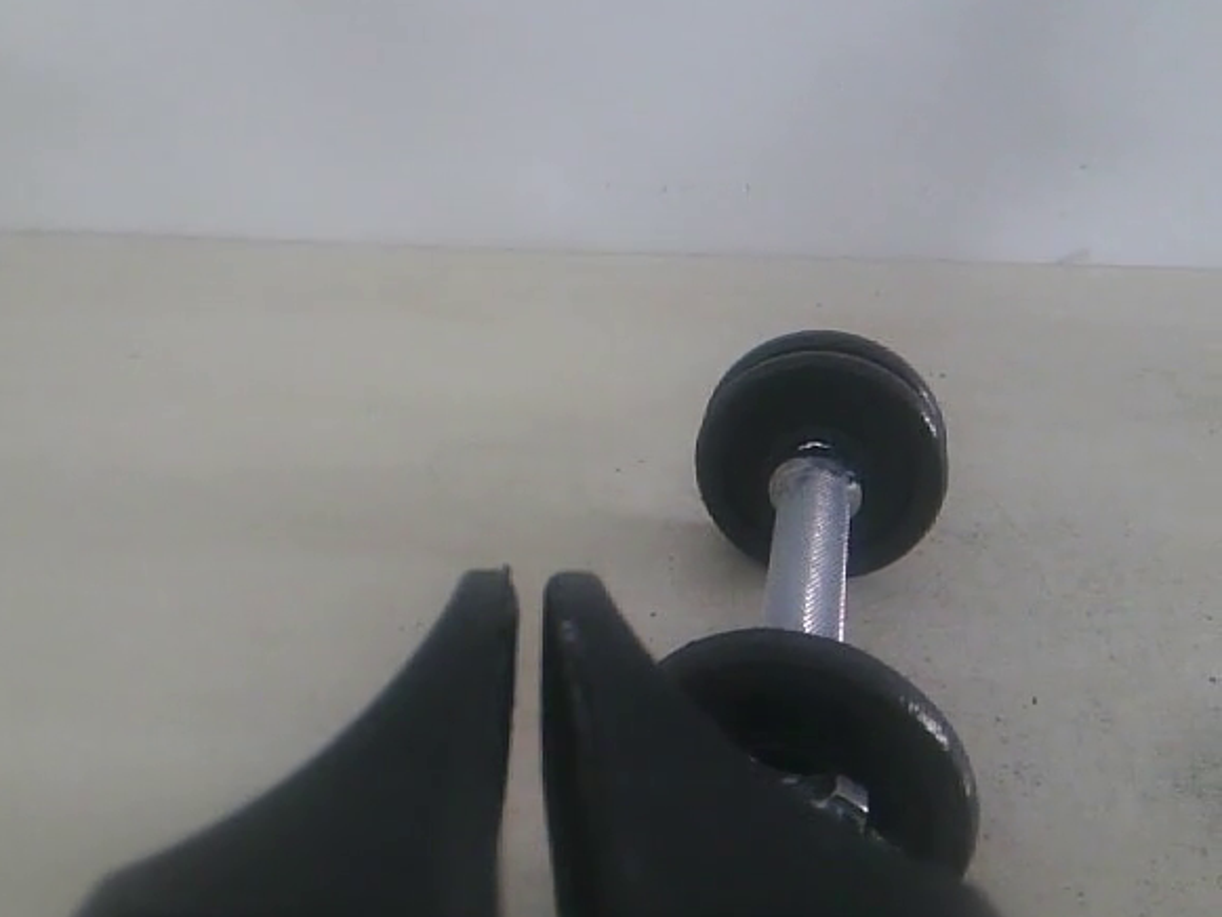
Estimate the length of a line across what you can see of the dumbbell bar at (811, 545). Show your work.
Actual size ≈ 2.5 cm
Opposite edges: (772, 540), (849, 550)
Apparent size = √((849 − 772)² + (550 − 540)²) = 78 px
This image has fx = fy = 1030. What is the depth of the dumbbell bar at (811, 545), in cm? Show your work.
Distance from the camera = focal length × actual size / apparent size = 1030 × 2.5 / 78 = 33.0 cm
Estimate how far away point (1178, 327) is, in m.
0.608
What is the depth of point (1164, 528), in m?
0.443
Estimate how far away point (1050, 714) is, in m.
0.353
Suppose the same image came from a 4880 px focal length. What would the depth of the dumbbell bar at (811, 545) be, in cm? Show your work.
Distance from the camera = focal length × actual size / apparent size = 4880 × 2.5 / 78 = 156.4 cm
